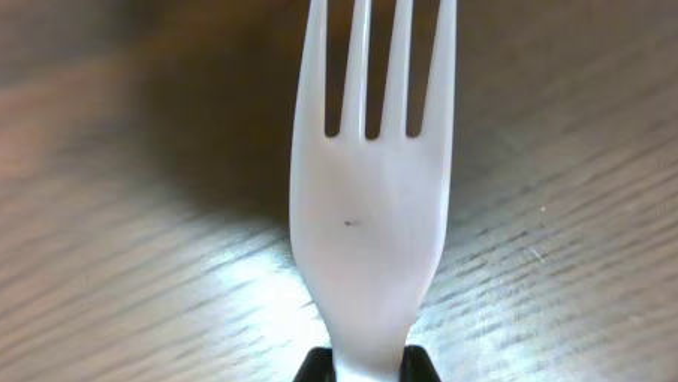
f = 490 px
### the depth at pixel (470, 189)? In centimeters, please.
About 10 cm.

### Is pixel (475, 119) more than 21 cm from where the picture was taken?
No.

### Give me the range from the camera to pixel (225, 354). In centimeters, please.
About 12 cm.

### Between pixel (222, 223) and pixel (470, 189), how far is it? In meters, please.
About 0.05 m.

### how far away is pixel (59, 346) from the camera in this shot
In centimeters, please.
About 12 cm.

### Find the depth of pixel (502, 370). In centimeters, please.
About 12 cm.

